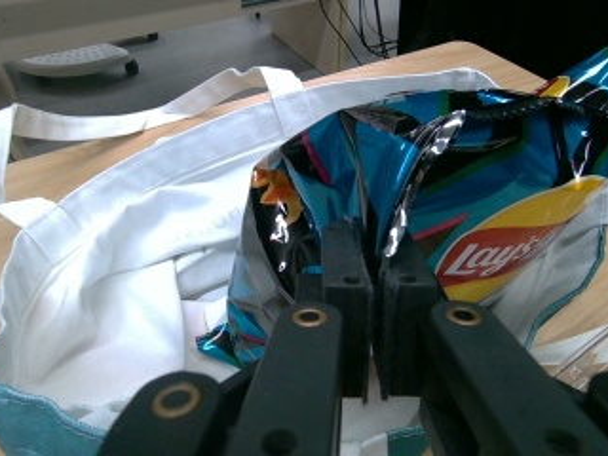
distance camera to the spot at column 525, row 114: 92 mm
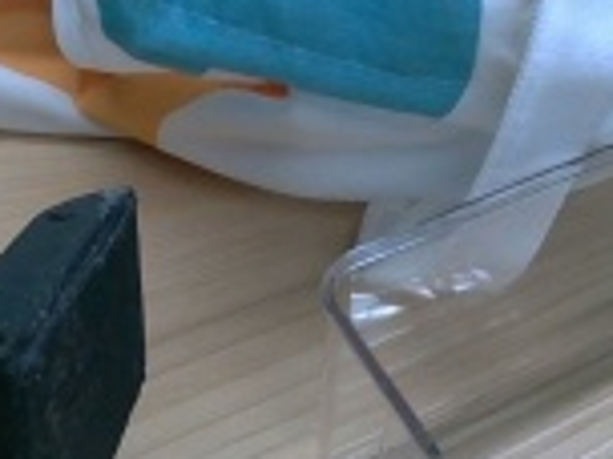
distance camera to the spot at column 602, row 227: 283 mm
